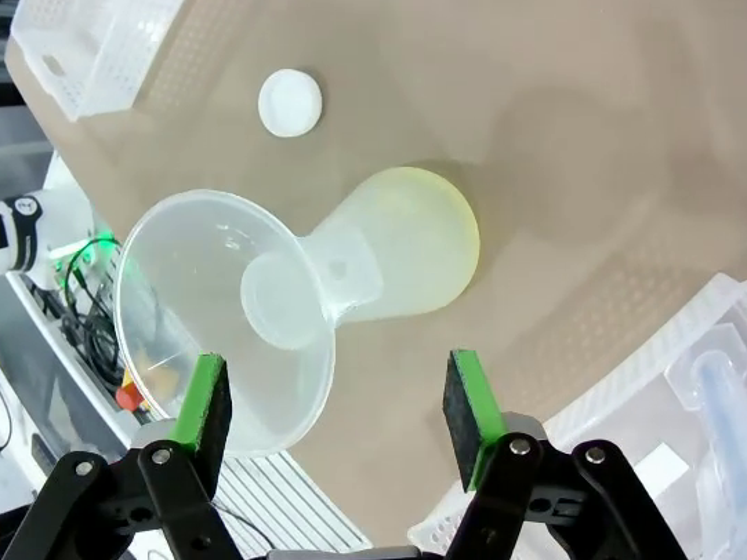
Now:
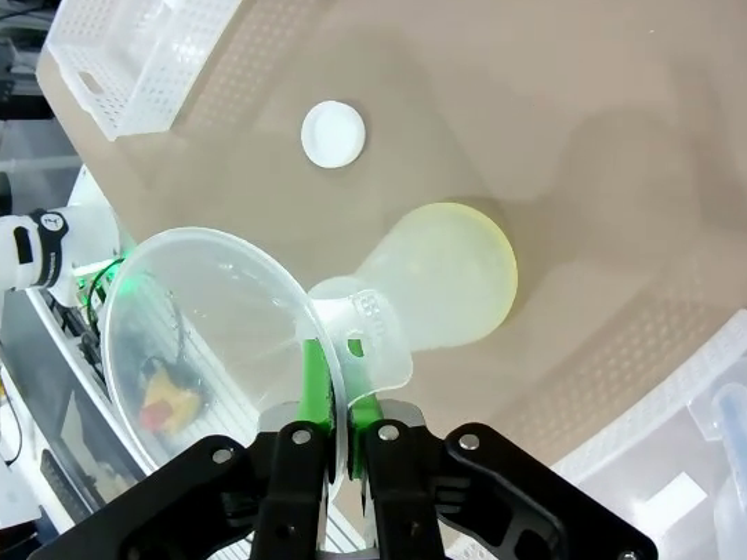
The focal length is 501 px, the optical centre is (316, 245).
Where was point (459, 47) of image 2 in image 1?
[413, 9]
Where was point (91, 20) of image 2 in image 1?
[53, 2]
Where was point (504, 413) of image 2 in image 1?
hidden
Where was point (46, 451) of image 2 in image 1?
[35, 435]
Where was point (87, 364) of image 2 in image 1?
[69, 346]
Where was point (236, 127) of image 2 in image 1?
[196, 101]
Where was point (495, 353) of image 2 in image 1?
[461, 321]
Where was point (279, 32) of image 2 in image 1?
[235, 3]
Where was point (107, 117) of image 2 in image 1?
[68, 99]
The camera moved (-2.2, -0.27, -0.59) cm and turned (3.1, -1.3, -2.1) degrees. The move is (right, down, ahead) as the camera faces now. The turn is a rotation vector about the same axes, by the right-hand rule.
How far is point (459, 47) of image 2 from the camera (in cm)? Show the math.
Same point in image 1: (413, 9)
Lens distortion: too large to triangulate
Estimated depth ≈ 33.7 cm
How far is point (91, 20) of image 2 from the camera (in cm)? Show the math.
Same point in image 1: (53, 2)
Lens distortion: too large to triangulate
Estimated depth ≈ 53.6 cm
